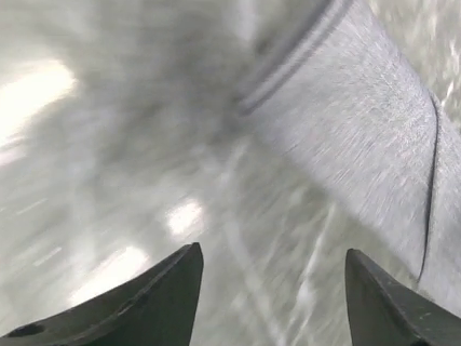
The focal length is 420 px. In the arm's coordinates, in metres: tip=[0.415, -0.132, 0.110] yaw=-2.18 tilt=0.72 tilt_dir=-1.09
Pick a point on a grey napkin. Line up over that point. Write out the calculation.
Grey napkin: pixel (398, 138)
Where the gripper would land: (216, 198)
Error right in the picture ≈ 0.103 m
Error up in the picture ≈ 0.030 m
Picture right, in the arm's axes = (cos(yaw), sin(yaw)) = (cos(-2.18), sin(-2.18)) = (-0.572, -0.820)
Picture up, in the arm's axes = (-sin(yaw), cos(yaw)) = (0.820, -0.572)
Move = error right × picture right + error up × picture up = 0.103 × (-0.572, -0.820) + 0.030 × (0.820, -0.572) = (-0.034, -0.102) m
Goal = tip + move = (0.415, -0.132) + (-0.034, -0.102) = (0.381, -0.234) m
Distance to move = √((-0.034)² + (-0.102)²) = 0.108 m
Lined up before moving (within 0.02 m)? 0.108 ≥ 0.02, so no
